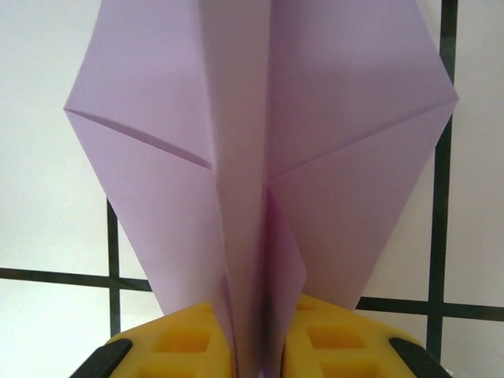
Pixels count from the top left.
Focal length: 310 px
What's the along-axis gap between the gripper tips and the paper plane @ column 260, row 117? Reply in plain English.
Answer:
For the fingertips to be even with the paper plane @ column 260, row 117, the arm must advance 2.1cm.
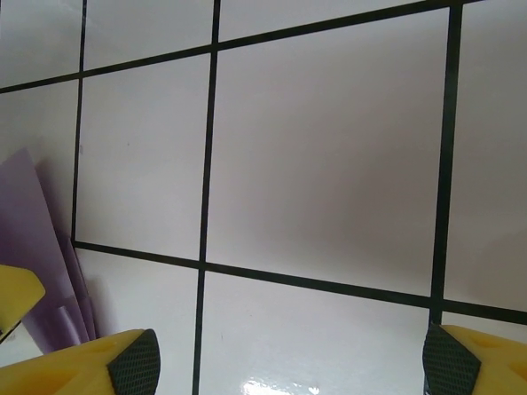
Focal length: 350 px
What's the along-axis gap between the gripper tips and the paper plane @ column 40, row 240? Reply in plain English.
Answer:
For the fingertips to be even with the paper plane @ column 40, row 240, the arm must advance 11.8cm.
